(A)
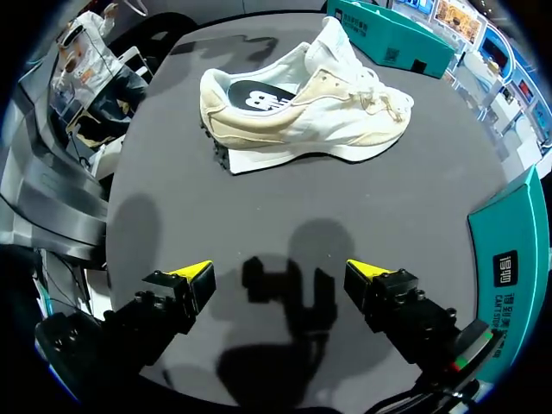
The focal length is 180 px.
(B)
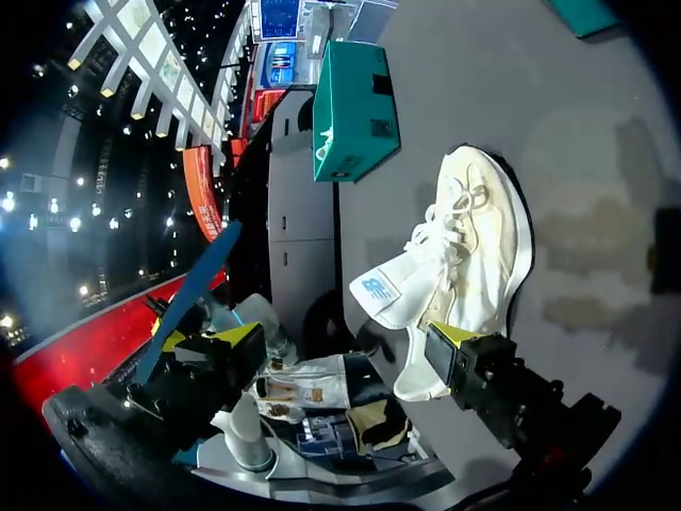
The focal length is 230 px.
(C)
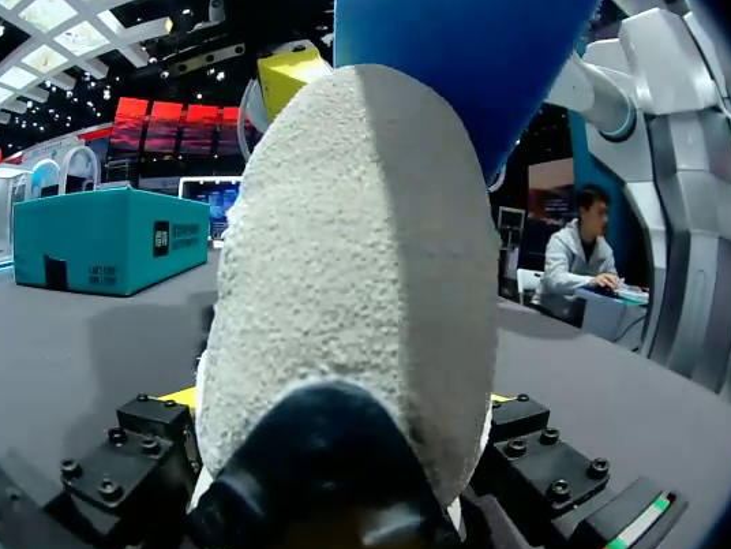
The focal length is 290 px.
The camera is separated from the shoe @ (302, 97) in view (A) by 142 millimeters.
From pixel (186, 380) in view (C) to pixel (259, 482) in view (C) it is 146 millimeters.
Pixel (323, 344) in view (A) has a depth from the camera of 150 millimeters.
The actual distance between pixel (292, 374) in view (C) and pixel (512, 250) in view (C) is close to 2629 millimeters.
